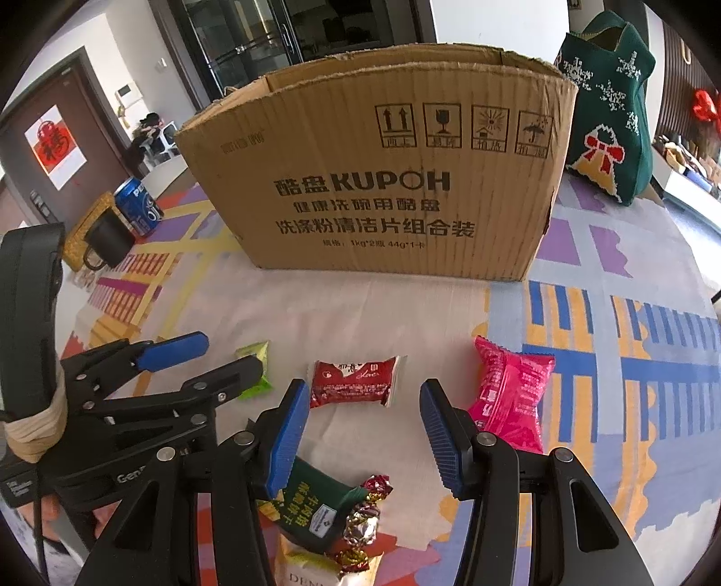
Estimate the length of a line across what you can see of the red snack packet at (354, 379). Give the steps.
True span ≈ 2.3 cm
Edges: (354, 363), (355, 402)
Apparent span = √((355 − 354)² + (402 − 363)²) = 39 px
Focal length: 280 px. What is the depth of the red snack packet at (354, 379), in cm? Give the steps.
Depth = focal length × true span ÷ apparent span = 280 × 2.3 ÷ 39 = 16.5 cm
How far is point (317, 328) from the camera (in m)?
0.201
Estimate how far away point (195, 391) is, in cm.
10.7
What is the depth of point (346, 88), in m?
0.093
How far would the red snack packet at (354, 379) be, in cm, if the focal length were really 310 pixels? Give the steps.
Depth = focal length × true span ÷ apparent span = 310 × 2.3 ÷ 39 = 18.3 cm
